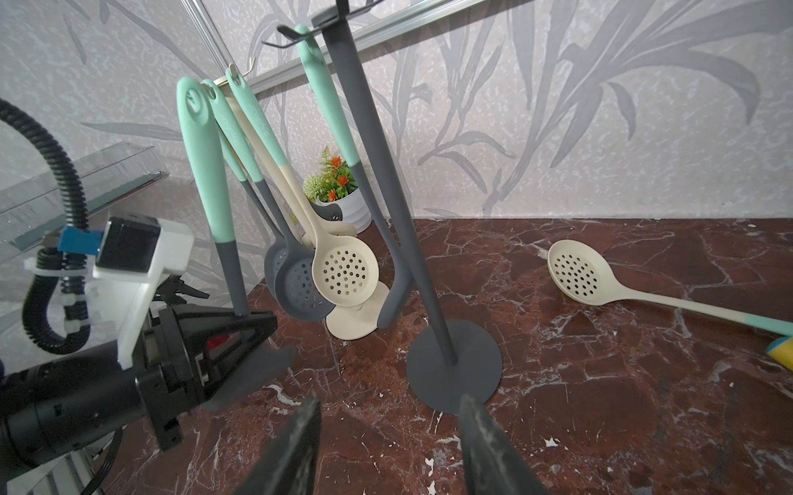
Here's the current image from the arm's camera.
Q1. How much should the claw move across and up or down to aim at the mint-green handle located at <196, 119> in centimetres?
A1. left by 12.3 centimetres, then up by 7.8 centimetres

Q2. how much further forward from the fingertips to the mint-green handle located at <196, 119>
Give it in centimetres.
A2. about 13.0 centimetres

